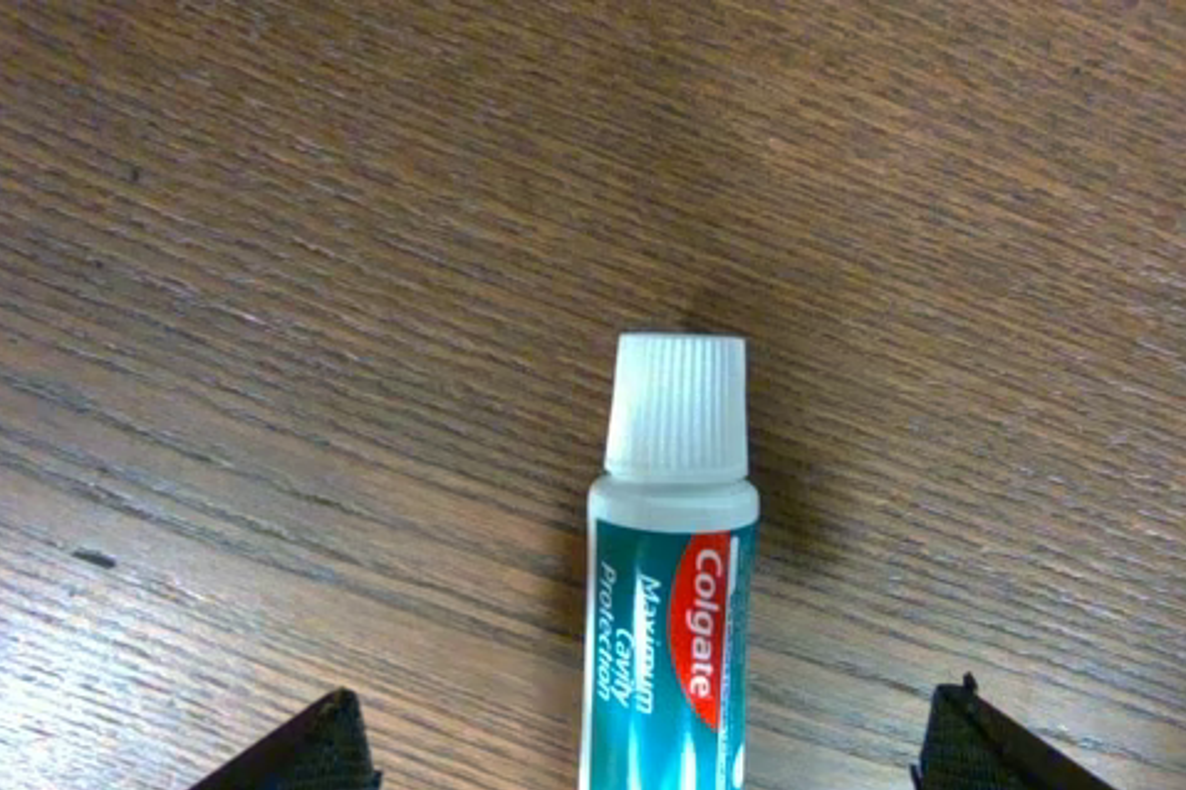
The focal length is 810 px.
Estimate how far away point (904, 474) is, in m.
0.118
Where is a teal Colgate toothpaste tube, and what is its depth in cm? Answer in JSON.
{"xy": [669, 511], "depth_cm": 9.6}
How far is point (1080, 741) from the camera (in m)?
0.121
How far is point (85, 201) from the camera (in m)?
0.118
